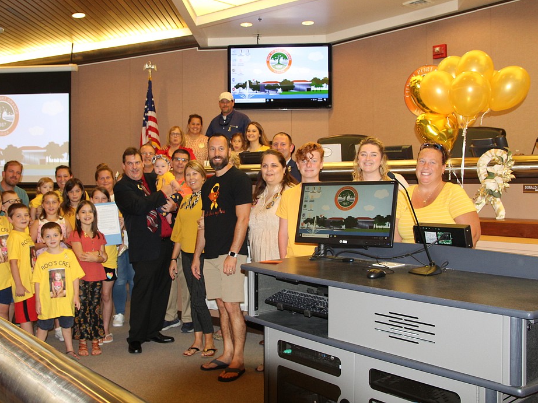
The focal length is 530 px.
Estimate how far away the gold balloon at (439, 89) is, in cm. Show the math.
Opposite edges: (437, 69), (437, 113)
Real size ≈ 35.7 cm
Size in the image = 113 − 69 = 44 px
Distance = focal length × real size ÷ size in the image = 530 × 35.7 ÷ 44 = 430.0 cm
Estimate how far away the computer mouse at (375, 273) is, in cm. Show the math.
Opposite edges: (366, 273), (386, 273)
Real size ≈ 8.0 cm
Size in the image = 386 − 366 = 20 px
Distance = focal length × real size ÷ size in the image = 530 × 8.0 ÷ 20 = 212.0 cm
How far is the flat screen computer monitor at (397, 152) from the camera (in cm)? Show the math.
Opposite edges: (385, 153), (413, 152)
Real size ≈ 24.0 cm
Size in the image = √((413 − 385)² + (153 − 152)²) = 28 px
Distance = focal length × real size ÷ size in the image = 530 × 24.0 ÷ 28 = 454.3 cm
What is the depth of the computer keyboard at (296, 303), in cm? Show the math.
Opposite edges: (265, 300), (328, 311)
Real size ≈ 30.7 cm
Size in the image = √((328 − 265)² + (311 − 300)²) = 64 px
Distance = focal length × real size ÷ size in the image = 530 × 30.7 ÷ 64 = 254.2 cm
